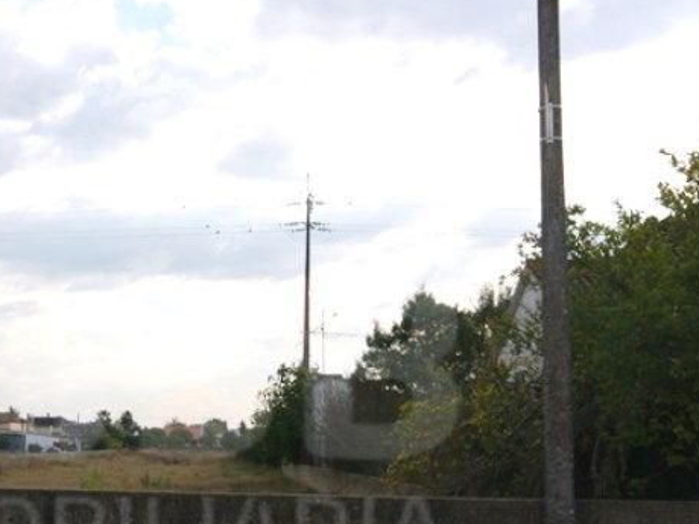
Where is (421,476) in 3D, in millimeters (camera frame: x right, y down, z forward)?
(714, 2149, 15034)

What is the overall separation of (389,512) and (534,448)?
8.38ft

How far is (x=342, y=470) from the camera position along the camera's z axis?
111ft

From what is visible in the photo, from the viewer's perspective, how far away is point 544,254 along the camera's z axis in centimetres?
1106

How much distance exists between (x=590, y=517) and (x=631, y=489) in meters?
2.08

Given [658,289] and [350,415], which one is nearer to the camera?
[658,289]

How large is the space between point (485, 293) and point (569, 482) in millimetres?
25665

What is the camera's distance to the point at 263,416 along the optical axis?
45.2 metres

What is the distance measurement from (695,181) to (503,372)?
3600 mm

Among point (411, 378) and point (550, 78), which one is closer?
point (550, 78)

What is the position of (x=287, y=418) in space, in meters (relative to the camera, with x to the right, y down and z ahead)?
(-1.74, 4.43, 42.07)

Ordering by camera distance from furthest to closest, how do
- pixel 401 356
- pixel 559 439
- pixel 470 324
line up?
pixel 401 356 → pixel 470 324 → pixel 559 439

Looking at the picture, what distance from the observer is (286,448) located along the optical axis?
4218cm

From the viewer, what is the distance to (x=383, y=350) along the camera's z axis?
42.7 m

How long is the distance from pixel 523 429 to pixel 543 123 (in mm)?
3787

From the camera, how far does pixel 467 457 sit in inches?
567

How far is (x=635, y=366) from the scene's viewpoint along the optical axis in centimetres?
1140

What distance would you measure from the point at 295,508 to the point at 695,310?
11.0 feet

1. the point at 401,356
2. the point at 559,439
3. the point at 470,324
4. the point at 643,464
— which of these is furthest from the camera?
the point at 401,356

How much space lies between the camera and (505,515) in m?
11.4

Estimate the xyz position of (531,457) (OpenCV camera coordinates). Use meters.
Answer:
(1.62, 1.77, 13.65)

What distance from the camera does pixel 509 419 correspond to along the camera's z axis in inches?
557

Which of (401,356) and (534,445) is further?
(401,356)
